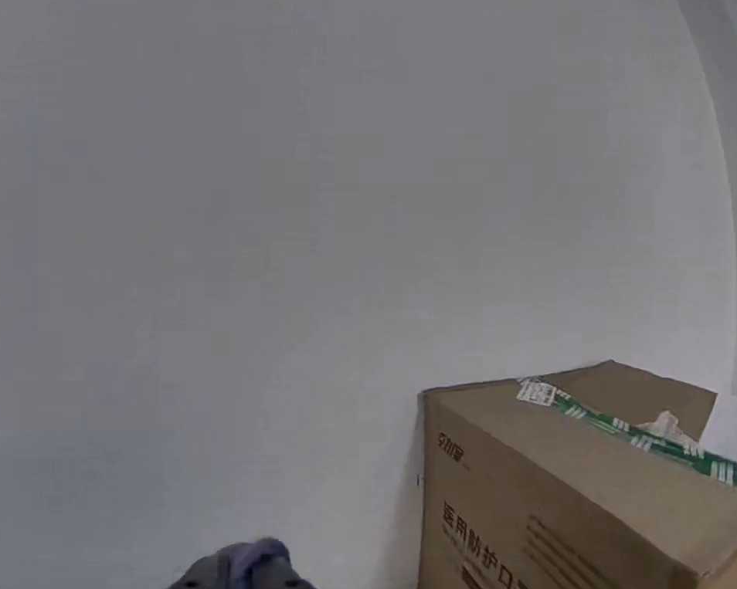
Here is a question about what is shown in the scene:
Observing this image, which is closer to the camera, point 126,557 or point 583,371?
point 126,557

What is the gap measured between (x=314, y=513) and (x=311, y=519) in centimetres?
1.5

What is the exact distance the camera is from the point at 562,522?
1.525 ft

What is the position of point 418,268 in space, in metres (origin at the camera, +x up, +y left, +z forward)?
(0.048, -0.090, 0.795)

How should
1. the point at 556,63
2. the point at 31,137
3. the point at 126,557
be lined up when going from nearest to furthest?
the point at 31,137 → the point at 126,557 → the point at 556,63

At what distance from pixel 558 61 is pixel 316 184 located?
2.118 ft

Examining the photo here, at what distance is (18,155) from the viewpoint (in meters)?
0.55

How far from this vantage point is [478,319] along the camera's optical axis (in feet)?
2.76

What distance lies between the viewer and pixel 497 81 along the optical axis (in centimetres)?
83.0

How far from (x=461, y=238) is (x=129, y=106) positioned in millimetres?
616

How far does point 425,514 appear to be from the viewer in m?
0.83

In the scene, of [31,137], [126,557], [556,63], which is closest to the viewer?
[31,137]

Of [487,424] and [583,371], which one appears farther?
[583,371]

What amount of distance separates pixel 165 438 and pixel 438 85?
0.82 metres

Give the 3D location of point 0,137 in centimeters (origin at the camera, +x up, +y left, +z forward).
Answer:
(31.0, 58.4, 53.8)

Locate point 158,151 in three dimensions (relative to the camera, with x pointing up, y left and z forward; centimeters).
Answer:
(24.5, 32.0, 63.8)

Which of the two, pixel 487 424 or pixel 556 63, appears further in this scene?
pixel 556 63

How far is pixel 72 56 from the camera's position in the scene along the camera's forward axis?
1.890ft

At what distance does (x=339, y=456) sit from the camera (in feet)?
2.54

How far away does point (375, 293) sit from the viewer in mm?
774

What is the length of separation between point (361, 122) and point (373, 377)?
44.9cm

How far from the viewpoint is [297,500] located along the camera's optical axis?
0.75 meters

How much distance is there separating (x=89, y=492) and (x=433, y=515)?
2.184 feet
